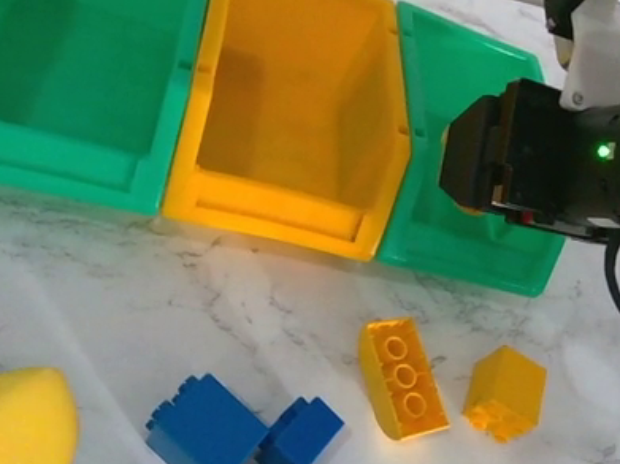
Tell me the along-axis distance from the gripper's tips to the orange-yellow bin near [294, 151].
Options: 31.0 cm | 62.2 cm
31.0 cm
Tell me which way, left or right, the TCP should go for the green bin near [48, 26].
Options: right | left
left
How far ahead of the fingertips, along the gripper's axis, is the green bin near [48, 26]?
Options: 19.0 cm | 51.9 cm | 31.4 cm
31.4 cm
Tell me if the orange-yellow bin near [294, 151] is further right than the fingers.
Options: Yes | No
No
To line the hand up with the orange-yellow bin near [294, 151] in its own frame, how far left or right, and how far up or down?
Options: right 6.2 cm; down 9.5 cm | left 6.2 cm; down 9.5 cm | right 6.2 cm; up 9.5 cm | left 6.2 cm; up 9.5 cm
left 6.2 cm; down 9.5 cm
